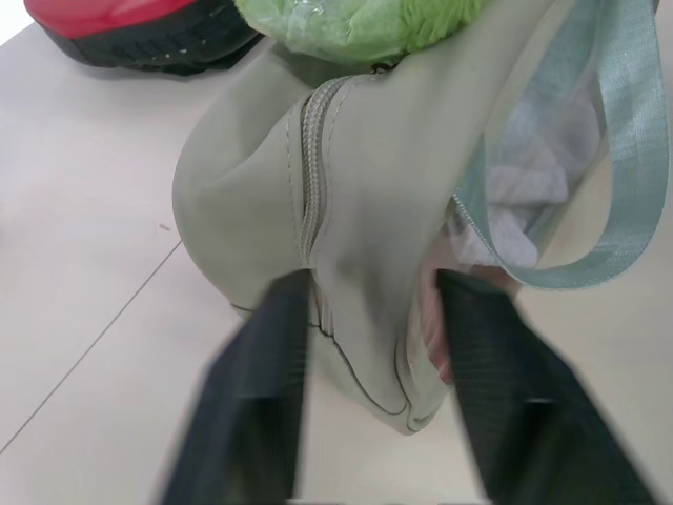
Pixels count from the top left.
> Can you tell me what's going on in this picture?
A robot gripper's two dark fingers reach toward a grey-green zippered bag on a pale tiled or panelled surface, with a bright green fuzzy item and a red-and-black object at the top.
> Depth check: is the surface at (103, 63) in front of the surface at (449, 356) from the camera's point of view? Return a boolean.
False
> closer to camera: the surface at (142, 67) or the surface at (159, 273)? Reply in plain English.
It's the surface at (159, 273).
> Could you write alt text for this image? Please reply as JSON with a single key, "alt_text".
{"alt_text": "Two dark gripper fingers in front of a soft grey-green bag with a zipper and a strap, lying on a pale surface beside a fuzzy green item and a red-and-black object."}
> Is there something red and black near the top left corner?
Yes, there is.
